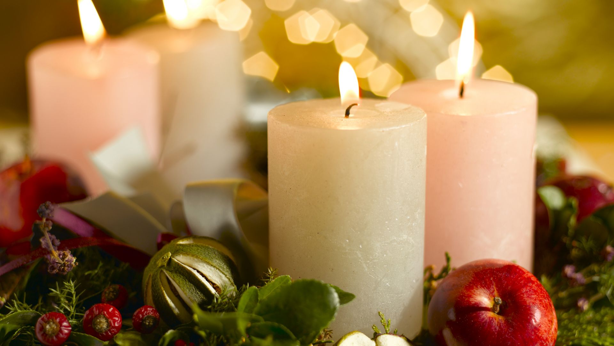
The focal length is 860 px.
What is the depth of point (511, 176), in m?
0.431
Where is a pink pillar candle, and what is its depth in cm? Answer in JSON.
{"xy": [477, 170], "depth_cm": 42.4}
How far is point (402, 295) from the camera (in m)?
0.397
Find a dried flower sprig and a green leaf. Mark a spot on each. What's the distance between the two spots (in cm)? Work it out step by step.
Dried flower sprig: pixel (55, 255), depth ≈ 37.1 cm
Green leaf: pixel (301, 308), depth ≈ 34.5 cm
Offset across the image ≈ 10.7 cm
Depth offset = 37.1 - 34.5 = 2.6 cm
Total distance = √(offset across the image² + depth offset²) = √(10.7² + 2.6²) = 11.0 cm
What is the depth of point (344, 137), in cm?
36.7
